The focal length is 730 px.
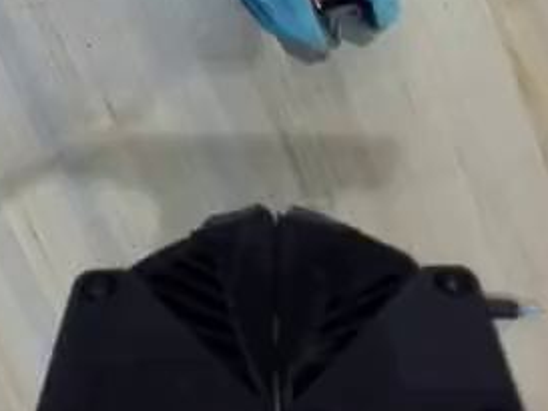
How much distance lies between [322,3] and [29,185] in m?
0.175

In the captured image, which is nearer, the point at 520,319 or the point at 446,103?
the point at 446,103

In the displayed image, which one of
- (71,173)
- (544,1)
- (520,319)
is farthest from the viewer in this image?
(520,319)

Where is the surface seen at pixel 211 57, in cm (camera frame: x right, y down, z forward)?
(-3.3, -7.8, 38.1)

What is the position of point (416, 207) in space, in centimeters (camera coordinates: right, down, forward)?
(7.9, 0.1, 41.0)

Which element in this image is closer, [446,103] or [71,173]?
[71,173]

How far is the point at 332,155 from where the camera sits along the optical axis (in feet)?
1.307

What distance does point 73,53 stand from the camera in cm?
37.0

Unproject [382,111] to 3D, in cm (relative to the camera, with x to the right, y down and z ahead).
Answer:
(5.9, -5.2, 39.9)

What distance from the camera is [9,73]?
36.7 cm

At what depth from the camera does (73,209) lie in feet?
1.253

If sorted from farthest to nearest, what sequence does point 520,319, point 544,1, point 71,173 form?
point 520,319, point 544,1, point 71,173

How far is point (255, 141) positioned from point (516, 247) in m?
0.163

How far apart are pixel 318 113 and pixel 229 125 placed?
4.8 cm

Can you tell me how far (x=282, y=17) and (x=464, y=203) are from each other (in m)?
0.161

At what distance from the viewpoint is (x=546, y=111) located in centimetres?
41.3

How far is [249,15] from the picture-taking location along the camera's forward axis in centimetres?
37.9

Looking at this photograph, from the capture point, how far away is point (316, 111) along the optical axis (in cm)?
39.4

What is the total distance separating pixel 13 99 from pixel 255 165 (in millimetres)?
129

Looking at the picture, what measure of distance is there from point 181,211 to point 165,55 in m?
0.083

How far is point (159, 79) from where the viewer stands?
1.242ft

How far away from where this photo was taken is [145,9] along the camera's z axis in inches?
14.65
